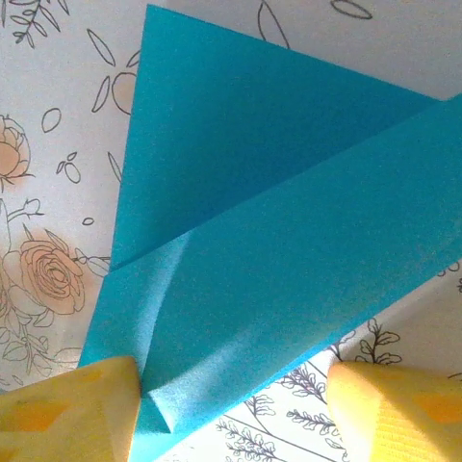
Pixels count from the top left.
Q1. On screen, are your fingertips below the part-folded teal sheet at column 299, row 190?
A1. Yes.

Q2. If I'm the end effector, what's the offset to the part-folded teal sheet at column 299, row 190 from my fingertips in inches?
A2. Right by 0.4 inches, up by 1.9 inches, back by 0.0 inches.

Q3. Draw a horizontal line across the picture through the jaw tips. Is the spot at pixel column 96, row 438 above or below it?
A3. Below.

